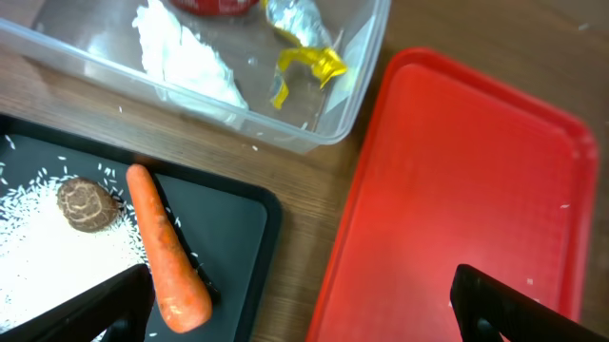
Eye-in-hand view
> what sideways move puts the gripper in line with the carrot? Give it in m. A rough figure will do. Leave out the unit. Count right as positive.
-0.10
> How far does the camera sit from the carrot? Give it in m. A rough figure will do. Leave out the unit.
0.24
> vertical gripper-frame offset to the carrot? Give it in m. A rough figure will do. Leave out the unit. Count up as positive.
-0.12
